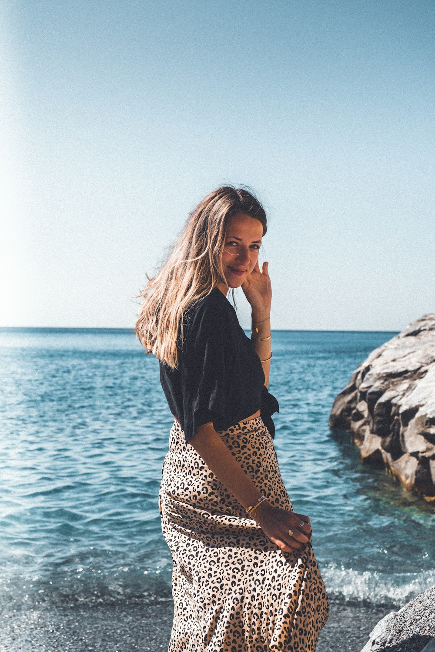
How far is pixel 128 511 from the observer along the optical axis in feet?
25.5

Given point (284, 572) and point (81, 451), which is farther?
point (81, 451)

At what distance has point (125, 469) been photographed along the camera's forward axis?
10.0 metres

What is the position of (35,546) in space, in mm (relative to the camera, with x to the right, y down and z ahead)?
(-2116, 2572, 6570)

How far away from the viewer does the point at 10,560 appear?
612 centimetres

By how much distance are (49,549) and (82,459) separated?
455cm

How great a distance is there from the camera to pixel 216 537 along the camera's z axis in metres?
2.08

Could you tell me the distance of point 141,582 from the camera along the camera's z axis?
5465 millimetres

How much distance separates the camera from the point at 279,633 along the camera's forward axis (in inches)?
70.4

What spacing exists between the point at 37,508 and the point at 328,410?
1161 centimetres

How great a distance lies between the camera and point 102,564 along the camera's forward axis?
19.6 ft

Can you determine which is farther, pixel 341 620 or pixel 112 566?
pixel 112 566

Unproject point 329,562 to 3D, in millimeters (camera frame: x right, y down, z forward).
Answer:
(1192, 2517, 6004)

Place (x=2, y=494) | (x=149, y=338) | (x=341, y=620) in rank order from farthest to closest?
1. (x=2, y=494)
2. (x=341, y=620)
3. (x=149, y=338)

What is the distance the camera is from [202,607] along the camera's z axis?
2.04 metres

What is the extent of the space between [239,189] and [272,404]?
916mm

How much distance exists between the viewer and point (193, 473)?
84.6 inches

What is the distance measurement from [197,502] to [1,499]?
7256 millimetres

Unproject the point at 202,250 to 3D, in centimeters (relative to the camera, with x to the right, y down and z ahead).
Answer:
(-6, -29, 213)

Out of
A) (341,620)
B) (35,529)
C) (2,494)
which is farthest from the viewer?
(2,494)

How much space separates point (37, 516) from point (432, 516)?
17.4ft

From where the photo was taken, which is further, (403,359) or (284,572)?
(403,359)

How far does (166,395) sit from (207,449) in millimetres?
385
